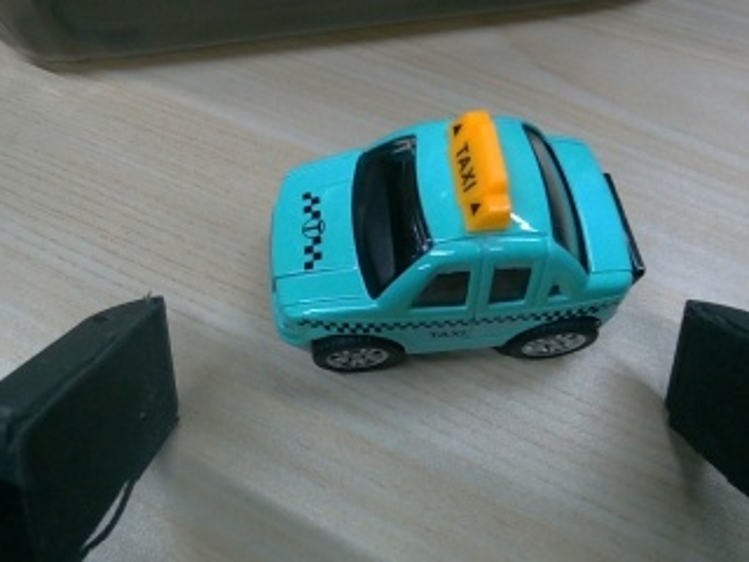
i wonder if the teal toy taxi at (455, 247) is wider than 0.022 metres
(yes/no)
yes
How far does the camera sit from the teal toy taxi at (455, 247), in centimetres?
approx. 7.6 centimetres
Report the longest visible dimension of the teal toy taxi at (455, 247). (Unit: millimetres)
approx. 62 millimetres
